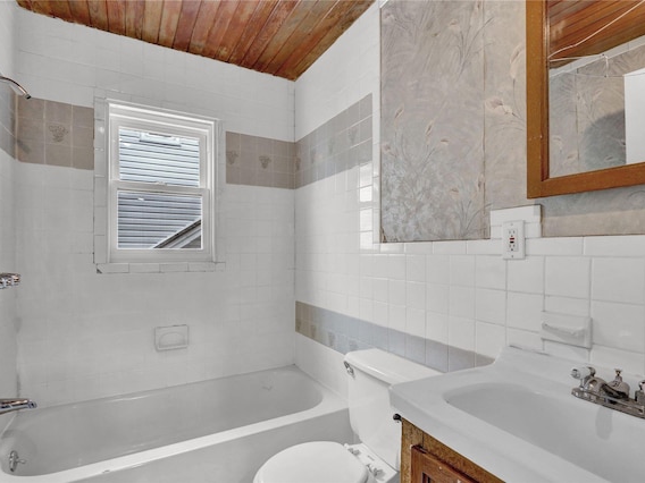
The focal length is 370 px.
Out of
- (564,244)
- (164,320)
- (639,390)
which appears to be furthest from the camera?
(164,320)

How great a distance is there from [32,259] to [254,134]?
1480 millimetres

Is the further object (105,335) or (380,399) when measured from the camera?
(105,335)

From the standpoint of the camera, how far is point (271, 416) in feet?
7.96

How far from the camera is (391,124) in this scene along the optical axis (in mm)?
1700

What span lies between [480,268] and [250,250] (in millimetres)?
1657

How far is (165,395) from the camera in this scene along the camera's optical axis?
2.22 metres

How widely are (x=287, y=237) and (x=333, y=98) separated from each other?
1011 mm

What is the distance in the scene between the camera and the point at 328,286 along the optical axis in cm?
224

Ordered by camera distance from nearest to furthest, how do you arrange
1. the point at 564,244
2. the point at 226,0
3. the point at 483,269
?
the point at 564,244, the point at 483,269, the point at 226,0

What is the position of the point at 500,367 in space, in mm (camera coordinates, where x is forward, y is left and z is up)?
(1105, -543, -386)

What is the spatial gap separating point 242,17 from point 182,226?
1.28 metres

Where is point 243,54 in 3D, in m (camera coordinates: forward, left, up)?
(2.39, 0.51, 1.21)

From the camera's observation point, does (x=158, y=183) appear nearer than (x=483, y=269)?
No

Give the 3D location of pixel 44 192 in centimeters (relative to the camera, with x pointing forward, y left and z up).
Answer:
(200, 148, 26)

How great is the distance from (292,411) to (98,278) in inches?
56.5

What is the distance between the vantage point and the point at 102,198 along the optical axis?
2.14 metres

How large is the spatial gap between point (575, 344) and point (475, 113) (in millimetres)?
808

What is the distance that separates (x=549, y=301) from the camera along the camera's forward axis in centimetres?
104

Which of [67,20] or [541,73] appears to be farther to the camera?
[67,20]

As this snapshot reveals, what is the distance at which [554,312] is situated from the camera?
1019 mm

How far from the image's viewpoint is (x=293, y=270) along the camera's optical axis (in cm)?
269

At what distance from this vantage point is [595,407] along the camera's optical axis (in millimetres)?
830
